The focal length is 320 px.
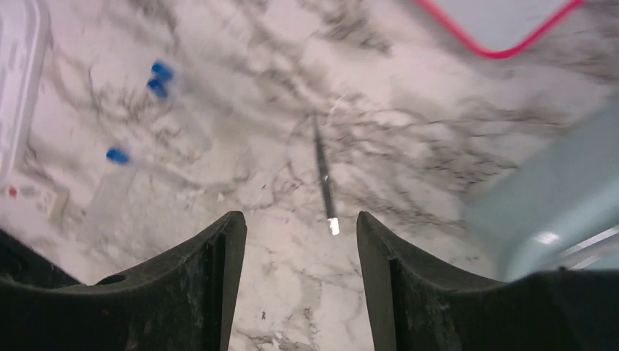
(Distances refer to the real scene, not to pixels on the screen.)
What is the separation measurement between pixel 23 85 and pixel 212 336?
36.9cm

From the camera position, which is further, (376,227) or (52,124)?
(52,124)

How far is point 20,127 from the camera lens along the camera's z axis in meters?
0.325

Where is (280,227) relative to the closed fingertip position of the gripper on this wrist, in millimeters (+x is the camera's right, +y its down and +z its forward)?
(-25, 31, 167)

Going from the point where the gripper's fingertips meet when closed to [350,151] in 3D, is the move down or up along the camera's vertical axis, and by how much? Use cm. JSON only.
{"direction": "up", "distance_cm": 4.3}

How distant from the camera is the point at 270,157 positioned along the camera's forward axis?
308mm

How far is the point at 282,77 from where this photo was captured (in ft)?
0.975

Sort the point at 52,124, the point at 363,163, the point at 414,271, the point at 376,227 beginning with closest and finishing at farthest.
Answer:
the point at 414,271 < the point at 376,227 < the point at 363,163 < the point at 52,124

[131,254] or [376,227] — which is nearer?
[376,227]

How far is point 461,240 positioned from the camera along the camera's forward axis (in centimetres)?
29.7

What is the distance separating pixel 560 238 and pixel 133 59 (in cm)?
43.6

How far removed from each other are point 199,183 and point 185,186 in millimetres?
15

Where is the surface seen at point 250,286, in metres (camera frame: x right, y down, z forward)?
(-0.063, 0.113, 0.328)

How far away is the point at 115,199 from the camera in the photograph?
33.3 centimetres

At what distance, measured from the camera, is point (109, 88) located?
318mm

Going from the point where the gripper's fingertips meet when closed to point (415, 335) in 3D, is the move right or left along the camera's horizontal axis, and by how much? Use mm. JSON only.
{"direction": "right", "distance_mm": 27}

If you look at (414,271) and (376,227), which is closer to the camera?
(414,271)

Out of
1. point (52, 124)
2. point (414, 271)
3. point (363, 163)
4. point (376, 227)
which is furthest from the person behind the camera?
point (52, 124)

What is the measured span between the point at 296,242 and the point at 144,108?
0.203 metres

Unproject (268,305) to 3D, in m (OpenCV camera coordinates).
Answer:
(-0.044, 0.133, 0.328)

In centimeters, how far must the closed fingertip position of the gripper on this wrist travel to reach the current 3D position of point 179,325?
8.0

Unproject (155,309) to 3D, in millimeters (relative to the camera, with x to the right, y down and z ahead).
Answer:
(-32, 27, 64)

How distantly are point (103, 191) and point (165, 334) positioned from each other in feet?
1.068

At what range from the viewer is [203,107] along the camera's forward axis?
30.9cm

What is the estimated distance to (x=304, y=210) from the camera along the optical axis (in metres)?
0.311

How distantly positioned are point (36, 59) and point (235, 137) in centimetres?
21.9

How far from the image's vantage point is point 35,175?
13.21 inches
